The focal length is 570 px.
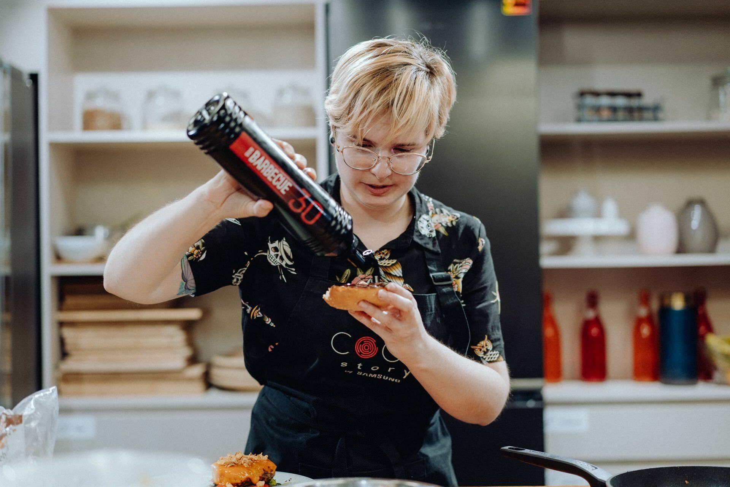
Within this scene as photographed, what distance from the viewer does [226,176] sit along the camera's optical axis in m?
0.81

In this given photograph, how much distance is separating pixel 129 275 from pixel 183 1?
1.56 meters

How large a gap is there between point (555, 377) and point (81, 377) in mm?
1803

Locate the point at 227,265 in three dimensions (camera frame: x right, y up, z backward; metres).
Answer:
(-0.26, -0.04, -1.07)

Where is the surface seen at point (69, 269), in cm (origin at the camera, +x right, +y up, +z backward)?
(-108, -9, -209)

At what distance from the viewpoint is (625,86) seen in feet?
7.94

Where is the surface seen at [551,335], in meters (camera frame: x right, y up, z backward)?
(0.73, -0.36, -2.24)

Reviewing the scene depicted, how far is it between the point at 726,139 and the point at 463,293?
186 cm

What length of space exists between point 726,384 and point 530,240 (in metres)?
0.99

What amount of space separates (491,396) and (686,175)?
1.87 metres

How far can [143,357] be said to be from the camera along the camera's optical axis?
2.12m

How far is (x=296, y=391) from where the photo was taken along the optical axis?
1.10 meters

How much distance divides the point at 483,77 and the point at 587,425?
4.26 feet

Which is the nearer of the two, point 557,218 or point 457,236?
point 457,236

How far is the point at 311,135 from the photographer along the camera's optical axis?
210 centimetres

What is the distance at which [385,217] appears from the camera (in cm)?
115

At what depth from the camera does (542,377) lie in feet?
6.41

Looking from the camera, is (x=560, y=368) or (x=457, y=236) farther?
(x=560, y=368)

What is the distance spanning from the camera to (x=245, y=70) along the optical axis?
241 centimetres

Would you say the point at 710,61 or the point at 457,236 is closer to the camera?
the point at 457,236

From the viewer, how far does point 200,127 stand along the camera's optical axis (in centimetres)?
69
